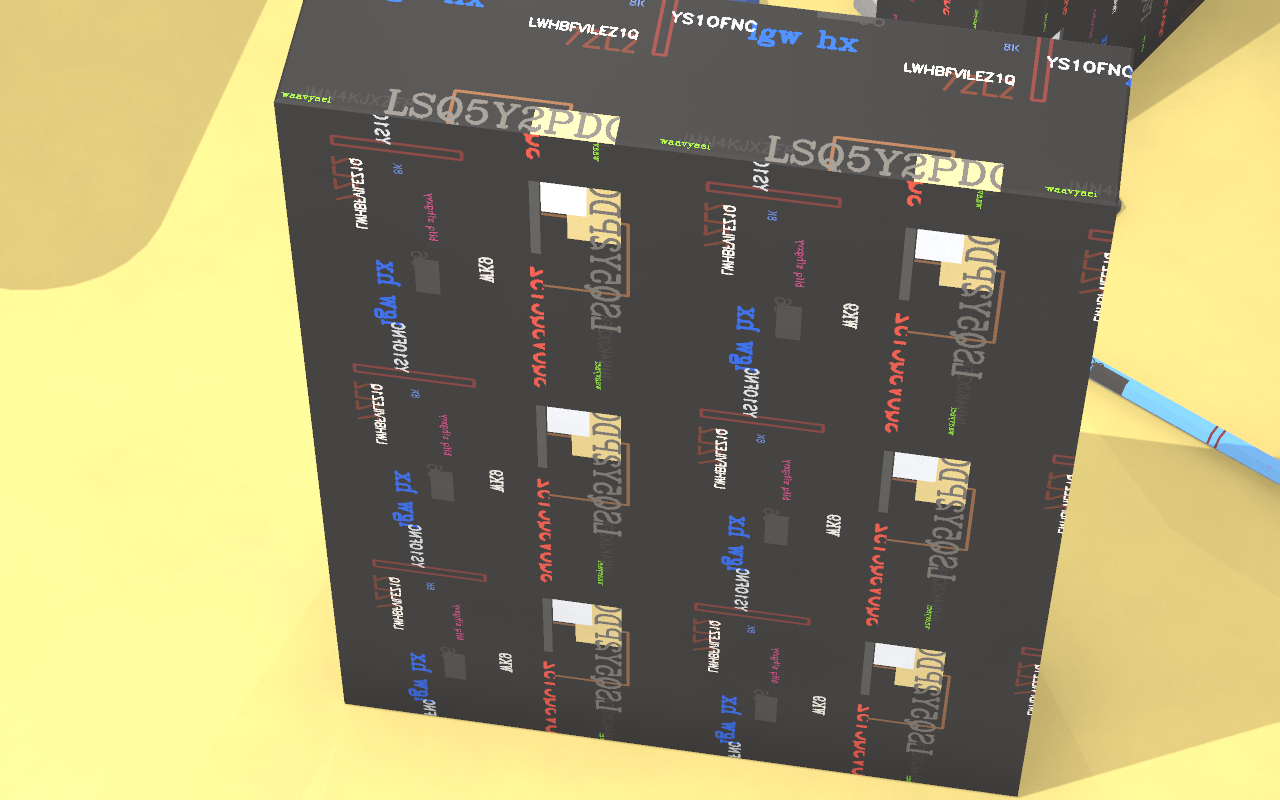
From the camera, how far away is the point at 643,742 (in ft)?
3.764

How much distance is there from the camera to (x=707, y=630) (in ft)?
3.575

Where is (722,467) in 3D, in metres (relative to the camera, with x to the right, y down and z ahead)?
(0.023, 0.019, 1.021)

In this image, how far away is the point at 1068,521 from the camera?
1.200 metres

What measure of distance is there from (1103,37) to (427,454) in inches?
13.81

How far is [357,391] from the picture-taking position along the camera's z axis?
102.0 cm

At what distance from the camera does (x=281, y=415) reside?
4.019 ft

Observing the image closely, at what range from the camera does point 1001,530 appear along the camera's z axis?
3.361 ft

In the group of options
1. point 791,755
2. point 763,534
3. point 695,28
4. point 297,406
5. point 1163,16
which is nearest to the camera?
point 695,28

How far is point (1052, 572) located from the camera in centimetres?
103.7

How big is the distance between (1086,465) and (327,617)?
0.256 m

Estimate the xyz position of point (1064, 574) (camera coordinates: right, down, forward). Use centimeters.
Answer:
(13.8, 5.7, 118.8)

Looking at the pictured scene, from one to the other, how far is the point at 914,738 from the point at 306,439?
23.7cm

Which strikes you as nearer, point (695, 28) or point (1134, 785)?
point (695, 28)

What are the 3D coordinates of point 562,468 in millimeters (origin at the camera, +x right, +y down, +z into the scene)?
(-22, 19, 1034)

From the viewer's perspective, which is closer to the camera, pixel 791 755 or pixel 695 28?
pixel 695 28

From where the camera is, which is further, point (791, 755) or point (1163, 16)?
point (1163, 16)

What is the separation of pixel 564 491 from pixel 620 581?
4.5 centimetres

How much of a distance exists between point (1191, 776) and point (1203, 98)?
28.2cm

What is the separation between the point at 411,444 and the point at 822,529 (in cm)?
11.9

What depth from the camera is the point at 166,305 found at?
1.252m

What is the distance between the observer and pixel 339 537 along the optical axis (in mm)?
1081

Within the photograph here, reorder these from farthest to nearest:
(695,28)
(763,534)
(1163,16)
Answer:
(1163,16), (763,534), (695,28)
